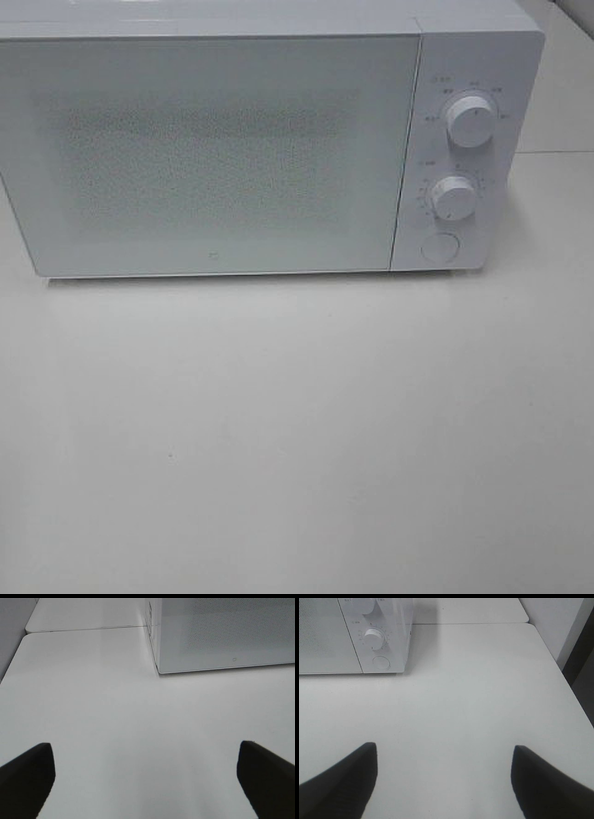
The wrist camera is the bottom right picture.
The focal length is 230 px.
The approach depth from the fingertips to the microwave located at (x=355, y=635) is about 14 inches.
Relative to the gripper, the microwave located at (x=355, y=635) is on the left.
